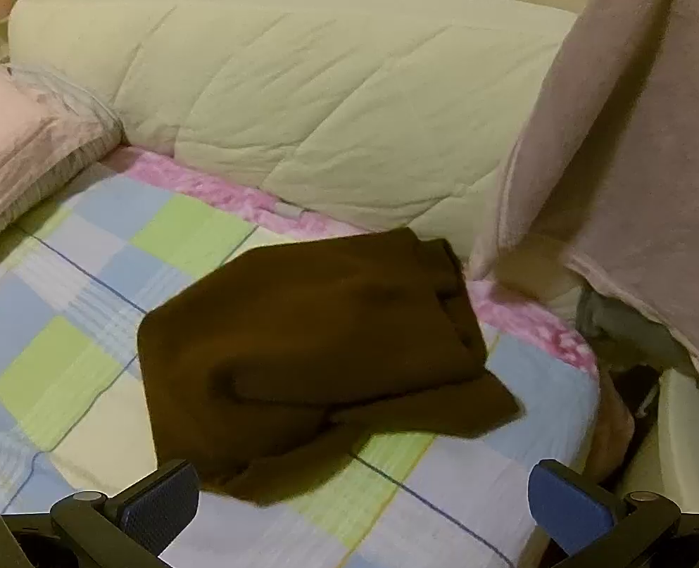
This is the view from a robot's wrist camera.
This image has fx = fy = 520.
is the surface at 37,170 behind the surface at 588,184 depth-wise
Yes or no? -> yes
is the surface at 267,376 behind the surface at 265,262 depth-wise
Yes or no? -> no
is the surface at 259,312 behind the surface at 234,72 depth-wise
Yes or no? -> no
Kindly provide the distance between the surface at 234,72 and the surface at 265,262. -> 289mm
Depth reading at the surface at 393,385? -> 442mm
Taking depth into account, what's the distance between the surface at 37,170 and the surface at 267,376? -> 598mm
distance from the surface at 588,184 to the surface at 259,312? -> 311mm
